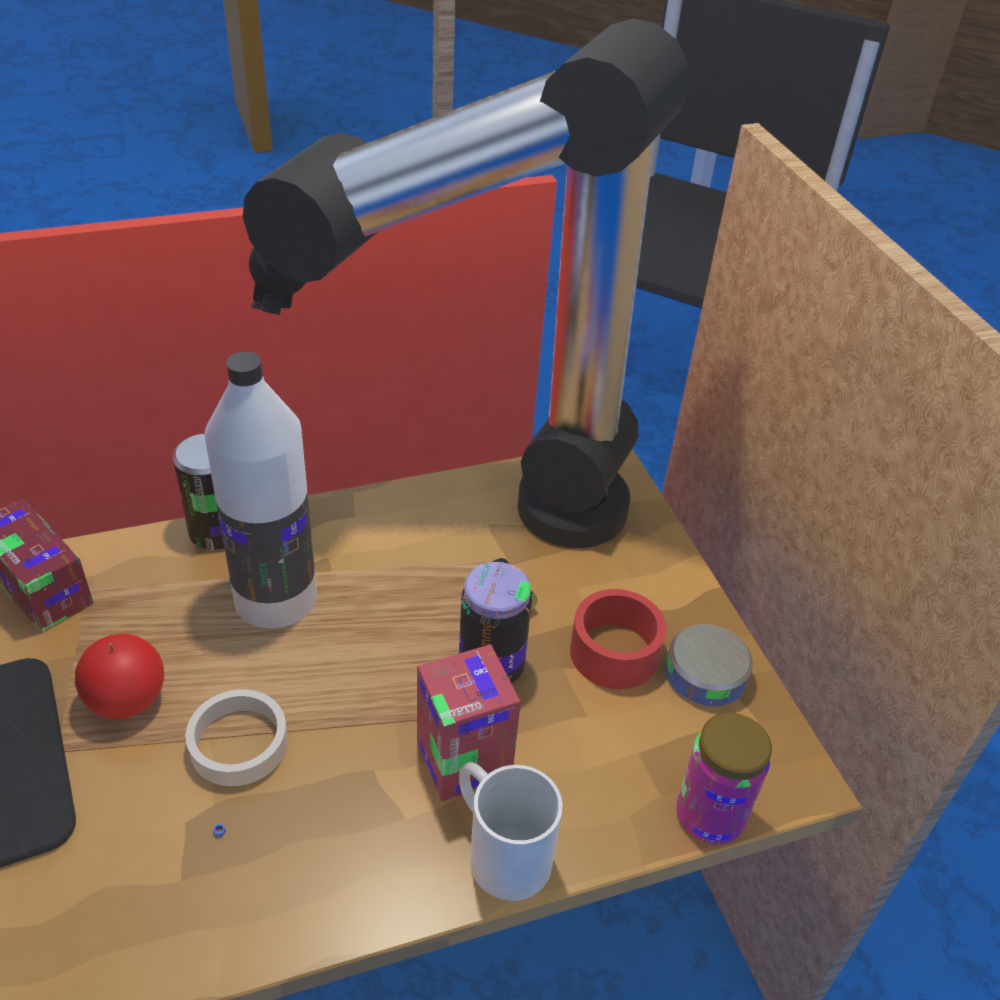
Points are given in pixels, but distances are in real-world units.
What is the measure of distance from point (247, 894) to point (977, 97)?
3559mm

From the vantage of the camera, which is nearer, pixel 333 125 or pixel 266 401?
pixel 266 401

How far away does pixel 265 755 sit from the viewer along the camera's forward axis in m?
0.97

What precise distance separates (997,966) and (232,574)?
123.5 centimetres

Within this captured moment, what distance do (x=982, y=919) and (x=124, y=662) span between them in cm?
130.6

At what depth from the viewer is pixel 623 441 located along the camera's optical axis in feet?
3.88

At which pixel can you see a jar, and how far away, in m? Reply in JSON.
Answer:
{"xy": [723, 778], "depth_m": 0.892}

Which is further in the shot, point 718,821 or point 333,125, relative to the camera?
point 333,125

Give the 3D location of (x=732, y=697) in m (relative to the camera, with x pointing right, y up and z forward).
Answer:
(0.233, -0.198, 1.064)

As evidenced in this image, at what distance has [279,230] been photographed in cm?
95.7

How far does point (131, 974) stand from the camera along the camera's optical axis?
2.786ft

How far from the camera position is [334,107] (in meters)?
3.53

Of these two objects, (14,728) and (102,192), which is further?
(102,192)

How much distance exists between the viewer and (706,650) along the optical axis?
1.08 m

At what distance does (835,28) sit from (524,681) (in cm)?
146.9

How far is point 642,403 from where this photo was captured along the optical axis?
2.44m

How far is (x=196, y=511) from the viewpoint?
1.15 metres

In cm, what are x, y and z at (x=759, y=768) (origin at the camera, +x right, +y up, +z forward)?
(21.6, -22.4, 88.3)
